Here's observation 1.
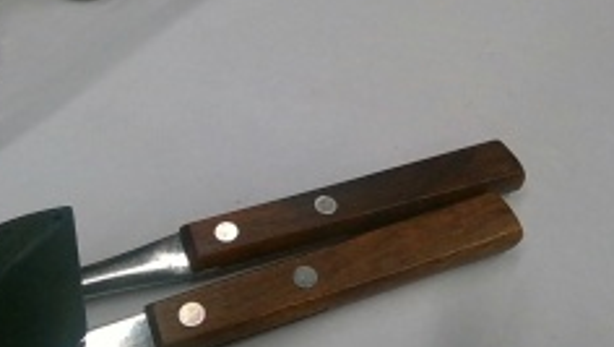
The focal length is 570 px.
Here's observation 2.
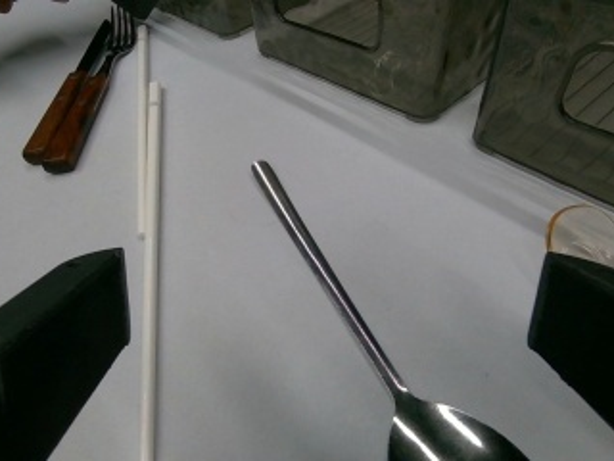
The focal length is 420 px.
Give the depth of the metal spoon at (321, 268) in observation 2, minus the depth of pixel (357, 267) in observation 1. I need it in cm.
3.2 centimeters
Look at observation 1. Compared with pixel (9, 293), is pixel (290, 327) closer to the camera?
no
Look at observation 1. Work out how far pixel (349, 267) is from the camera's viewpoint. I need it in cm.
13.9 centimeters
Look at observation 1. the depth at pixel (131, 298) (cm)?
13.8 centimeters
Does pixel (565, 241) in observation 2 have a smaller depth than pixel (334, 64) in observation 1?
yes
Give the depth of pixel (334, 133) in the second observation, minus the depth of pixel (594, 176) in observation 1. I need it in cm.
4.9 centimeters
